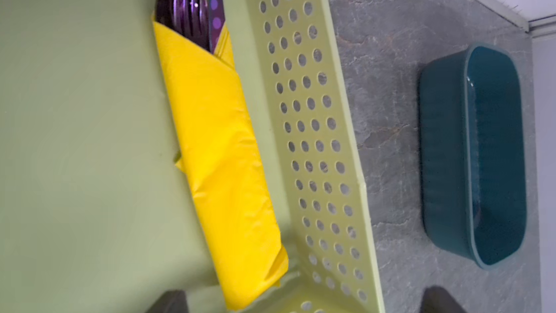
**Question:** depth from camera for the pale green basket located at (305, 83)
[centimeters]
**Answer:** 25 centimeters

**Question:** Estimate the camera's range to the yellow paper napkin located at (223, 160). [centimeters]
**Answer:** 24 centimeters

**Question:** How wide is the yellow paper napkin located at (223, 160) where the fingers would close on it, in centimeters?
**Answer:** 6 centimeters

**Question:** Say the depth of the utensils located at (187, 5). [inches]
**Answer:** 9 inches

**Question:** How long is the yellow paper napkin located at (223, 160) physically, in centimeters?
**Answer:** 17 centimeters

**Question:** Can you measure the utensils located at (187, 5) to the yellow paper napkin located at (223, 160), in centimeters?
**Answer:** 10 centimeters

